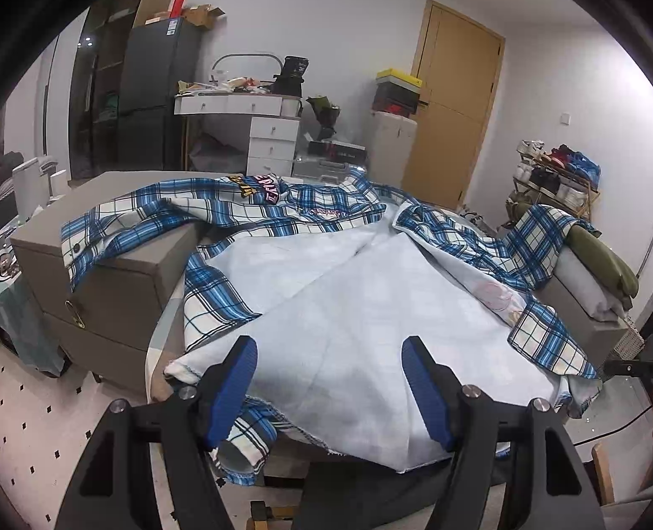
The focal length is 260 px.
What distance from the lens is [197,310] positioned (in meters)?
0.182

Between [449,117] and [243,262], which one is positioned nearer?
[243,262]

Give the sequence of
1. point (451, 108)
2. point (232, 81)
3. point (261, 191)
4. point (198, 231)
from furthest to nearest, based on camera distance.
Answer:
1. point (451, 108)
2. point (232, 81)
3. point (261, 191)
4. point (198, 231)

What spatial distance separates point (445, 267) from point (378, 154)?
1344mm

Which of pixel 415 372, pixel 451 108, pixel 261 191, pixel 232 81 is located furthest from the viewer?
pixel 451 108

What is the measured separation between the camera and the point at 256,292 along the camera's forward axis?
0.231 m

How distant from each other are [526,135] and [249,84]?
6.422ft

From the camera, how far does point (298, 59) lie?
4.039 feet

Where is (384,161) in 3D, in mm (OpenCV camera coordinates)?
(364, -657, 1528)

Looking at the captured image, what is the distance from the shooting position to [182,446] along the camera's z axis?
1.88 inches

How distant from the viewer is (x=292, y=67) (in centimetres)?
126.1

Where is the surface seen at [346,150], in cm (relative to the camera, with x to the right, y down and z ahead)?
(11.1, -65.1, 138.2)

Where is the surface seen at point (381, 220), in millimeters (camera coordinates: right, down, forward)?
(99, -81, 457)

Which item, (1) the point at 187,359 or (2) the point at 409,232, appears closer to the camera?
(1) the point at 187,359

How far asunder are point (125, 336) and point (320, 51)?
6.688ft

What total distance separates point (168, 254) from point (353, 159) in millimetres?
1361

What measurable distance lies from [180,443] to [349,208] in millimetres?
498

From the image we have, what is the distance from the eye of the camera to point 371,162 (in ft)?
5.090

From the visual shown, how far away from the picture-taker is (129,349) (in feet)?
0.951

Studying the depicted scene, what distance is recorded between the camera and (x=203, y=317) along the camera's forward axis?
0.581ft

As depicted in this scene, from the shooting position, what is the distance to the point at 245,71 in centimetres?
145.2

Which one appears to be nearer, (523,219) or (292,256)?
(292,256)

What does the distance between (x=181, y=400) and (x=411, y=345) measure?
91mm
